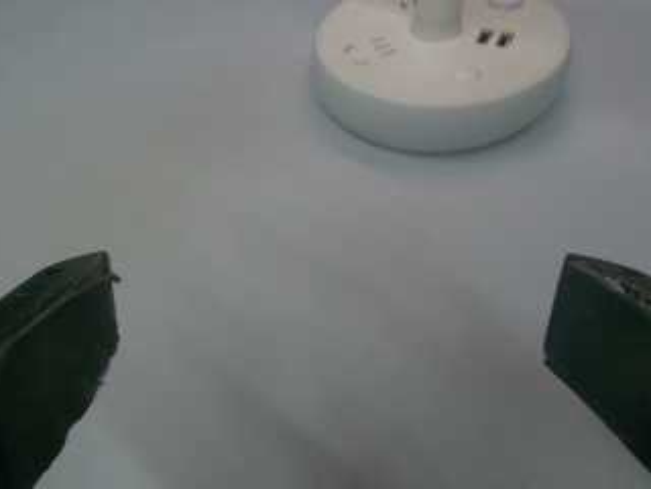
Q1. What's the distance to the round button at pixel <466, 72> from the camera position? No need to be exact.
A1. Approximately 0.19m.

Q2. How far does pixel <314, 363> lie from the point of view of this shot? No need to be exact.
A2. Approximately 0.15m.

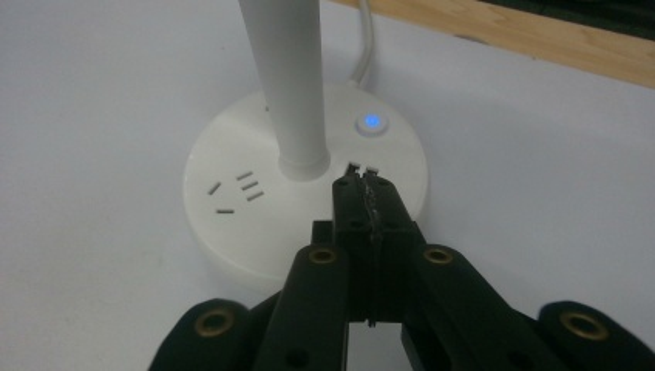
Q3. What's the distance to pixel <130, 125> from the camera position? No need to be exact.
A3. Approximately 0.22m.

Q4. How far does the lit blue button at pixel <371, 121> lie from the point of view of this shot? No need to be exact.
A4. Approximately 0.17m.

